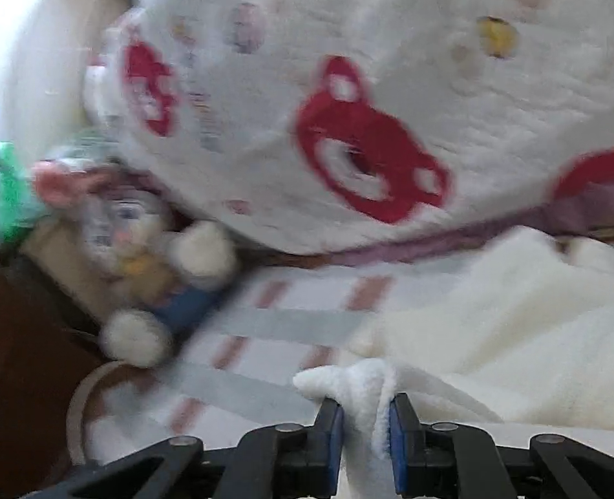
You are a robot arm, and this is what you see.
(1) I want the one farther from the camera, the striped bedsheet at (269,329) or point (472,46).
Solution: The striped bedsheet at (269,329)
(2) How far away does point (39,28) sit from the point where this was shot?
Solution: 118 centimeters
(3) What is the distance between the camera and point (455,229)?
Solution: 61 centimeters
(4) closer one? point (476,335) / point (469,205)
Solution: Point (476,335)
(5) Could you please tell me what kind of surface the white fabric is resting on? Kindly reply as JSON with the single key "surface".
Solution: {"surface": "bed"}
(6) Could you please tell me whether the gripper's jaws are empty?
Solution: No, the gripper's jaws are holding a piece of white fabric.
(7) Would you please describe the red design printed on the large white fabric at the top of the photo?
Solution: The white fabric is printed with red cartoon bear faces.
